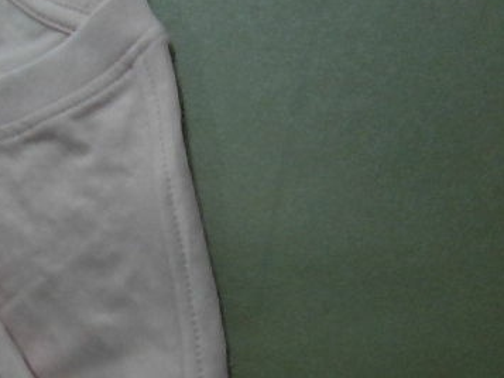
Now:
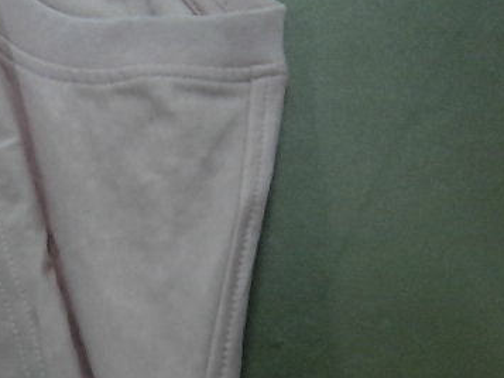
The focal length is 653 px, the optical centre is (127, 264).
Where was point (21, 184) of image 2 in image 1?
out of view
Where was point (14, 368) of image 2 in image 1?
out of view
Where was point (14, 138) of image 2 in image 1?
out of view
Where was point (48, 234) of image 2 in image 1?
out of view
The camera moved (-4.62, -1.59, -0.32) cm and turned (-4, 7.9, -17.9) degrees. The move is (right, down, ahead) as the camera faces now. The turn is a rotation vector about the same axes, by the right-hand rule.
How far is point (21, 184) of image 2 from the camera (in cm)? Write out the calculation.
In image 1: out of view, so can't triangulate
Estimated depth: about 19.8 cm
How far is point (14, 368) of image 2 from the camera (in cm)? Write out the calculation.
In image 1: out of view, so can't triangulate
Estimated depth: about 19.3 cm
